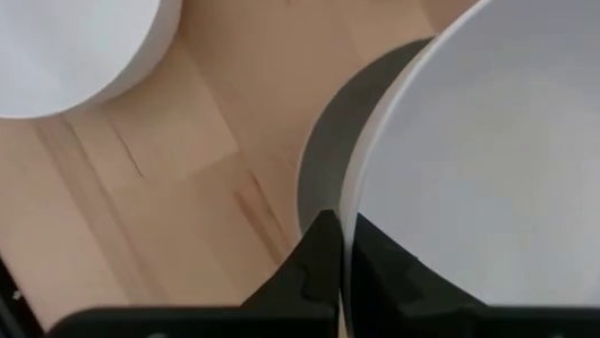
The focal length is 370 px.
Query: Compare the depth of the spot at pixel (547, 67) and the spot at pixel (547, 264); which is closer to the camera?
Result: the spot at pixel (547, 67)
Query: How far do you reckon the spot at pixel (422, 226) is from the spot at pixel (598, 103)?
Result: They're about 7.1 cm apart.
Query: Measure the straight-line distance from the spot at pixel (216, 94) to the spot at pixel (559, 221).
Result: That's roughly 19.3 cm.
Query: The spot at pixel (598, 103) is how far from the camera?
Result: Maybe 11.6 cm.
